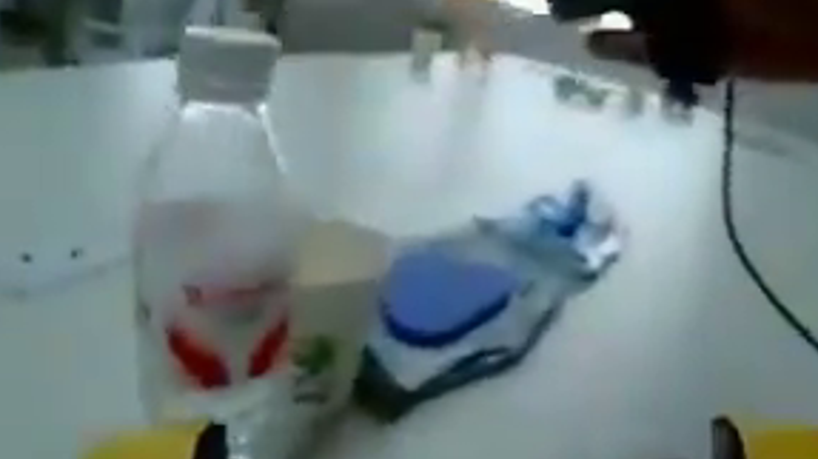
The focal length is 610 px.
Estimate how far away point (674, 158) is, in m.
1.004
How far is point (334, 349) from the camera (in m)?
0.251
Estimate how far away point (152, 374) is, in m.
0.184
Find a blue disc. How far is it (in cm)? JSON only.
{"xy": [443, 295], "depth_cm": 38.2}
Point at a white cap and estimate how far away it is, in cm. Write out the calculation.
Position in the image: (229, 64)
Endpoints: (225, 102), (229, 30)
Size in pixels = √((229 - 225)² + (102 - 30)²) = 72 px
Actual size ≈ 2.1 cm
Depth = focal length · actual size / size in pixels = 610 · 2.1 / 72 = 17.8 cm
